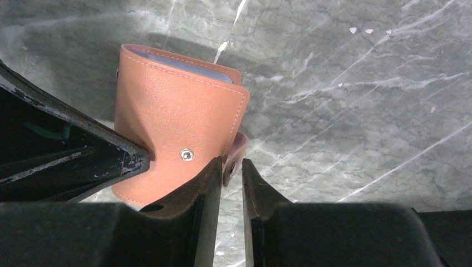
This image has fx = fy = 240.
(1) If you spun the picture half a turn, which of the tan wallet or the metal stud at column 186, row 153 would sit higher in the frame? Answer in JSON.
Solution: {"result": "the metal stud"}
(2) If the photo is revealed on screen with a downward wipe, which of the tan wallet or the metal stud shows up first? Answer in JSON.
Solution: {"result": "the tan wallet"}
